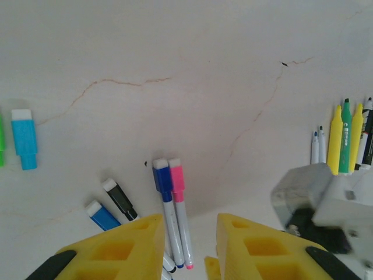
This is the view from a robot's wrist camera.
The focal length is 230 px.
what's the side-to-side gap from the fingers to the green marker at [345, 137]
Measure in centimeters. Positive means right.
+24.5
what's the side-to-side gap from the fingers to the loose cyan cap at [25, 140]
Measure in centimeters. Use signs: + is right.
-11.3
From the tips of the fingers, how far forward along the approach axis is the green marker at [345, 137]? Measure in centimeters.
25.5
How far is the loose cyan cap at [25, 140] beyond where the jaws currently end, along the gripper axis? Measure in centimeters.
7.0
